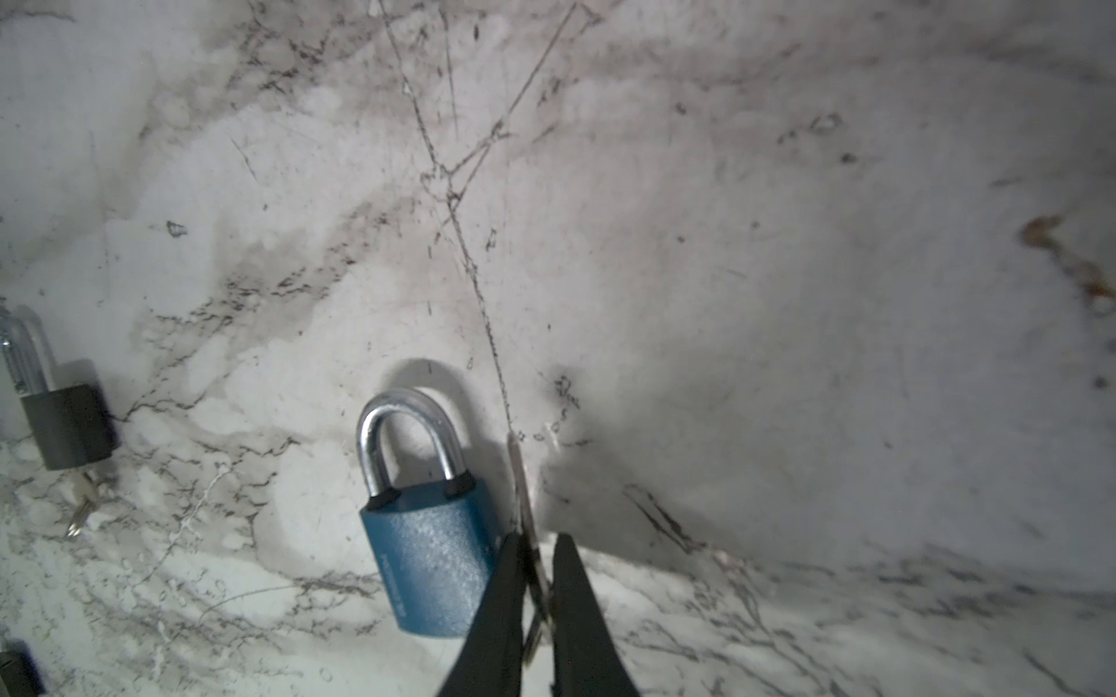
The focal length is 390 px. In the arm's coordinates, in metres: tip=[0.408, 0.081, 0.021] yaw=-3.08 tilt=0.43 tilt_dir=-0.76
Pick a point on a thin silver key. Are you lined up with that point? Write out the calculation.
Thin silver key: at (525, 502)
Where the gripper would land: (549, 530)
Error right in the image ~ -0.006 m
Error up in the image ~ 0.006 m
Image right, in the arm's axes = (cos(yaw), sin(yaw)) = (cos(-3.08), sin(-3.08)) = (-0.998, -0.062)
Image up, in the arm's axes = (-sin(yaw), cos(yaw)) = (0.062, -0.998)
Move = error right * image right + error up * image up = -0.006 * (-0.998, -0.062) + 0.006 * (0.062, -0.998) = (0.006, -0.006) m
Target = tip + move = (0.408, 0.081) + (0.006, -0.006) = (0.414, 0.075) m
Length of the move = sqrt(0.006**2 + (-0.006)**2) = 0.008 m
Lined up (within 0.02 m)? 0.008 < 0.02, so yes
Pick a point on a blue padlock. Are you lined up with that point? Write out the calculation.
Blue padlock: at (431, 567)
Where the gripper would land: (549, 530)
Error right in the image ~ -0.026 m
Error up in the image ~ -0.006 m
Image right, in the arm's axes = (cos(yaw), sin(yaw)) = (cos(-3.08), sin(-3.08)) = (-0.998, -0.062)
Image up, in the arm's axes = (-sin(yaw), cos(yaw)) = (0.062, -0.998)
Move = error right * image right + error up * image up = -0.026 * (-0.998, -0.062) + (-0.006) * (0.062, -0.998) = (0.026, 0.008) m
Target = tip + move = (0.408, 0.081) + (0.026, 0.008) = (0.434, 0.089) m
Length of the move = sqrt(0.026**2 + 0.008**2) = 0.027 m
Lined up (within 0.02 m)? 0.027 >= 0.02, so no
